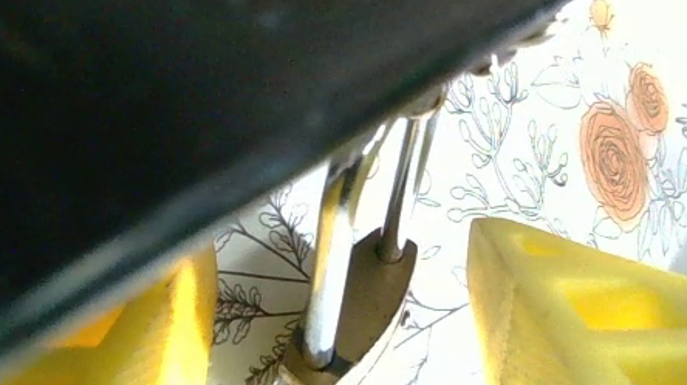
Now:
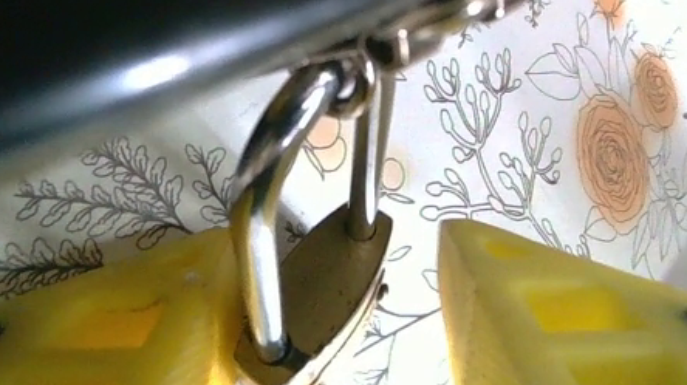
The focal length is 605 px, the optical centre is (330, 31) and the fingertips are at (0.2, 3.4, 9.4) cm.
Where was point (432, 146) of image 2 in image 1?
[453, 154]
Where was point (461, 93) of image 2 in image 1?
[476, 105]
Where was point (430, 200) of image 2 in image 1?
[455, 203]
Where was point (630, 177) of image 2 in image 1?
[631, 178]
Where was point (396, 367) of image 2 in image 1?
[433, 360]
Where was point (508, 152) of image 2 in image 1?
[520, 157]
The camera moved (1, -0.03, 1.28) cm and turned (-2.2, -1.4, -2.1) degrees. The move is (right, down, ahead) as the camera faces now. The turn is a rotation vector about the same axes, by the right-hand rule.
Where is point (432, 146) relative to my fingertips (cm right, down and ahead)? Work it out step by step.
In image 1: (453, 154)
Lens distortion: small
With the camera's turn undone = (453, 154) rotated by (2.2, 1.4, 2.1) degrees = (463, 135)
Shift in x = 463 - 432 = 31 px
Pixels from centre = 463 - 330 = 133 px
Depth = (focal length * move right - pixels from centre * move ahead) / shift = (605 * 1 - 133 * 1.28) / 31 = (605 - 170.24) / 31 = 434.76 / 31 = 14.0 cm
Right of the camera = (x - centre x) * depth / focal length = (432 - 330) * 14.0 / 605 = 2.4 cm
Down from the camera = (y - centre y) * depth / focal length = (146 - 31) * 14.0 / 605 = 2.7 cm
From the fingertips = (right, down, depth) - fingertips = (2.4, 2.7, 14.0) - (0.2, 3.4, 9.4) = (2.2, -0.7, 4.6) cm
Would the fingertips close on that exact spot? no
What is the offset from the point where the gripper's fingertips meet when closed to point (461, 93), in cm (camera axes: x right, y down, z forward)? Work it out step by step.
In image 1: (476, 105)
Lens distortion: small
With the camera's turn undone = (476, 105) rotated by (2.2, 1.4, 2.1) degrees = (489, 87)
Shift in x = 489 - 461 = 28 px
Pixels from centre = 489 - 330 = 159 px
Depth = (focal length * move right - pixels from centre * move ahead) / shift = (605 * 1 - 159 * 1.28) / 28 = (605 - 203.52) / 28 = 401.48 / 28 = 14.3 cm
Right of the camera = (x - centre x) * depth / focal length = (461 - 330) * 14.3 / 605 = 3.1 cm
Down from the camera = (y - centre y) * depth / focal length = (93 - 31) * 14.3 / 605 = 1.5 cm
From the fingertips = (right, down, depth) - fingertips = (3.1, 1.5, 14.3) - (0.2, 3.4, 9.4) = (2.9, -1.9, 4.9) cm
Would the fingertips close on that exact spot? no
